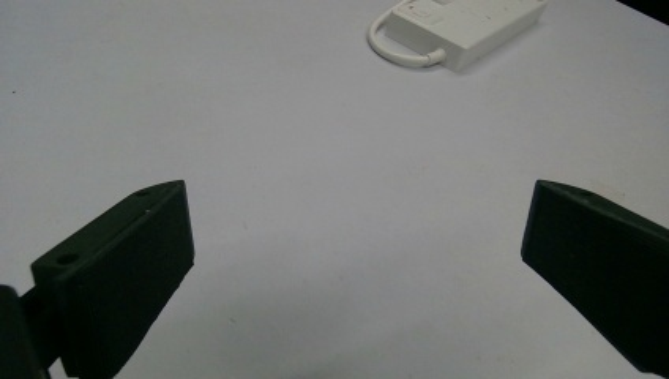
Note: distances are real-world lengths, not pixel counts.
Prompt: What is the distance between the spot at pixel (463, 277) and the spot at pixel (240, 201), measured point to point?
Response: My estimate is 12.6 centimetres.

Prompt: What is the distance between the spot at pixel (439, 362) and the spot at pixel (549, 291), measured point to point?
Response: My estimate is 7.7 centimetres.

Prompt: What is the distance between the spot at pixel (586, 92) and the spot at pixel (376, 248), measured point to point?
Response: My estimate is 28.4 centimetres.

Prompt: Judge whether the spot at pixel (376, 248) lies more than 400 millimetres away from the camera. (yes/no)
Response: no

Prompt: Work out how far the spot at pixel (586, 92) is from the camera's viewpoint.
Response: Maybe 32.0 centimetres.

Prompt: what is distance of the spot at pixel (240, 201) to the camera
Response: The spot at pixel (240, 201) sits about 18.9 centimetres away.

